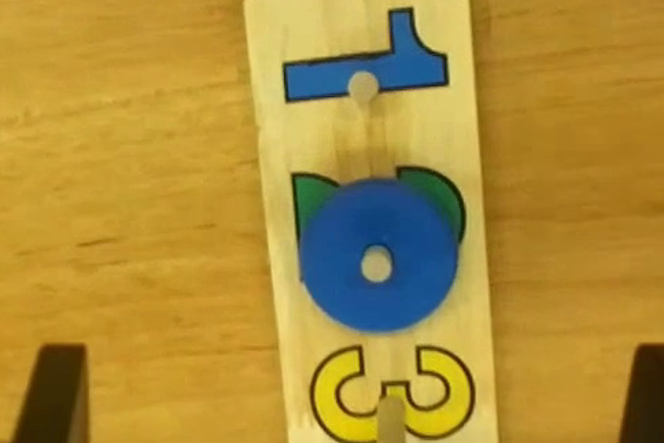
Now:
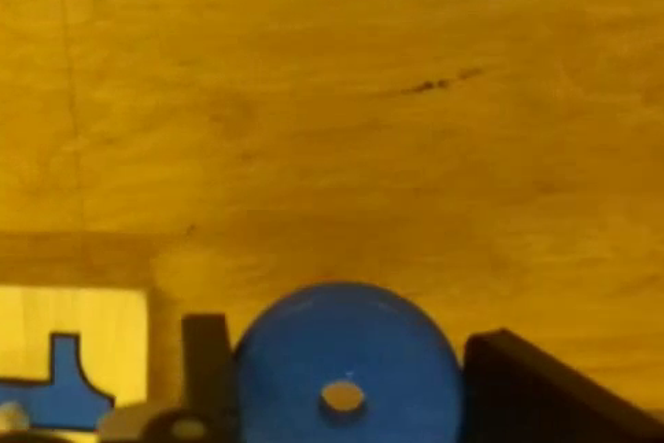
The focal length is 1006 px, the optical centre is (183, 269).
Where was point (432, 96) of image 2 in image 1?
out of view
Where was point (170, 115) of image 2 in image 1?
out of view
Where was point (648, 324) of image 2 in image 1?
out of view
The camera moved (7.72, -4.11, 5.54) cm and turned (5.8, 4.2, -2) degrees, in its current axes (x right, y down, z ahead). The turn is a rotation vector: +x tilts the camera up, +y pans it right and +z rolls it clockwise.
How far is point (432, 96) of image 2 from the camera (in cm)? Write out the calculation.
In image 1: out of view, so can't triangulate
Estimated depth ≈ 19.2 cm
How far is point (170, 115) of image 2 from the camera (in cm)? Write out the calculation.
In image 1: out of view, so can't triangulate
Estimated depth ≈ 19.9 cm
